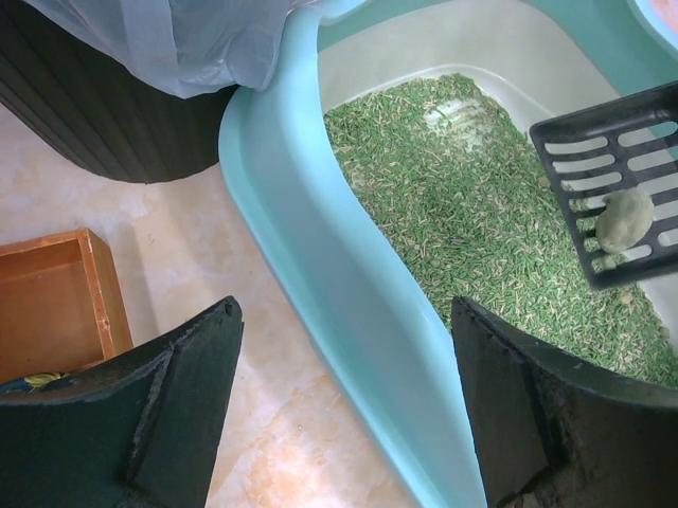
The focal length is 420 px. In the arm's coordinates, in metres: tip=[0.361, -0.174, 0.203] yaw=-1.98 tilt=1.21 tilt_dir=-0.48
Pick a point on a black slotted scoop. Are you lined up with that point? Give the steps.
Black slotted scoop: at (599, 150)
Where the gripper would land if lowered vertically: (319, 339)
Error right in the image ≈ 0.147 m
Error up in the image ≈ 0.100 m
Image right, in the arm's axes = (cos(yaw), sin(yaw)) = (cos(-1.98), sin(-1.98)) = (-0.398, -0.917)
Image up, in the arm's axes = (-sin(yaw), cos(yaw)) = (0.917, -0.398)
Move = error right × image right + error up × image up = 0.147 × (-0.398, -0.917) + 0.100 × (0.917, -0.398) = (0.033, -0.175) m
New position = tip + move = (0.361, -0.174) + (0.033, -0.175) = (0.394, -0.349) m
Distance to move = √(0.033² + (-0.175)²) = 0.178 m
Lined up (within 0.02 m)? 0.178 ≥ 0.02, so no
